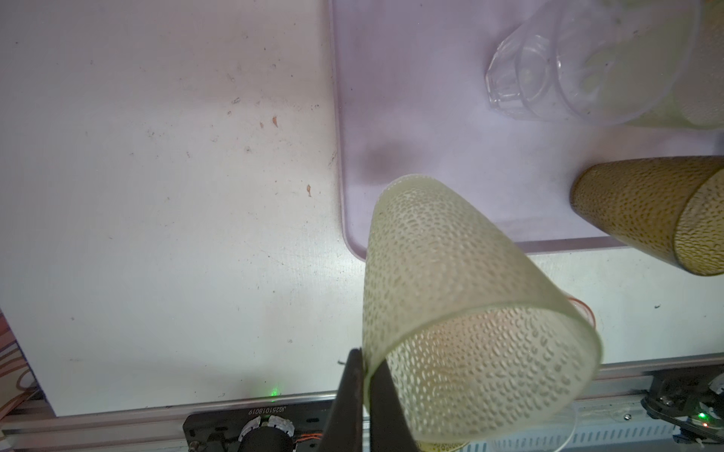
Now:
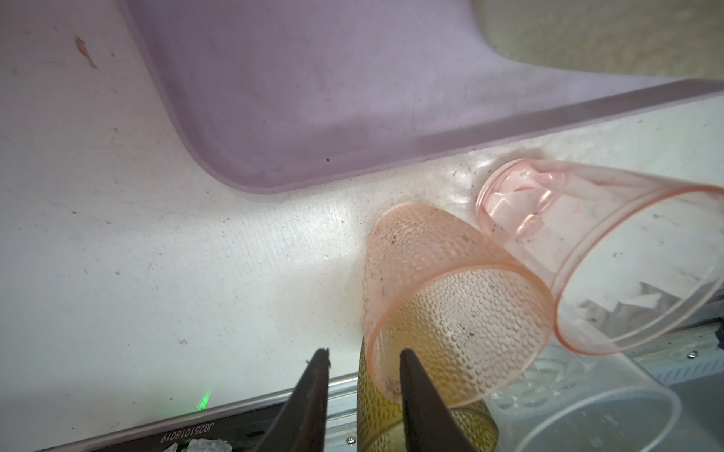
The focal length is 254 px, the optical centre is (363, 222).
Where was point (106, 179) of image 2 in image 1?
[292, 243]
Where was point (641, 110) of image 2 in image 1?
[567, 250]
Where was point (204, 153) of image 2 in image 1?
[347, 240]
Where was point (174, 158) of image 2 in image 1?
[328, 238]
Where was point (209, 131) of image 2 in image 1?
[351, 229]
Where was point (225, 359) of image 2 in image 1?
[309, 358]
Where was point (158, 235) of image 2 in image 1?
[304, 274]
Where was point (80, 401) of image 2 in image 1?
[210, 371]
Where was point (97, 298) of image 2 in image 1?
[256, 304]
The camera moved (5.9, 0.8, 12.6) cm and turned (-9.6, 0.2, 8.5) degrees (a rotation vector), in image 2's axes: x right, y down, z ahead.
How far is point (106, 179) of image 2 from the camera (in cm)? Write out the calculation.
In image 1: (292, 243)
Lens distortion: small
With the camera's turn undone = (292, 243) rotated by (9.6, -0.2, -8.5) degrees = (292, 211)
Shift in x = 292 - 106 = 186 px
Pixels from centre = 292 - 363 = -71 px
Depth = (focal length × move right - pixels from centre × move ahead) / shift = (254 × 5.9 - (-71) × 12.6) / 186 = (1498.6 - (-894.6)) / 186 = 2393.2 / 186 = 12.9 cm
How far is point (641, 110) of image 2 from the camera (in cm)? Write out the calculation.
In image 1: (567, 250)
Lens distortion: small
With the camera's turn undone = (567, 250) rotated by (9.6, -0.2, -8.5) degrees = (565, 177)
Shift in x = 565 - 641 = -76 px
Pixels from centre = 565 - 363 = 202 px
Depth = (focal length × move right - pixels from centre × move ahead) / shift = (254 × 5.9 - 202 × 12.6) / (-76) = (1498.6 - 2545.2) / (-76) = -1046.6 / (-76) = 13.8 cm
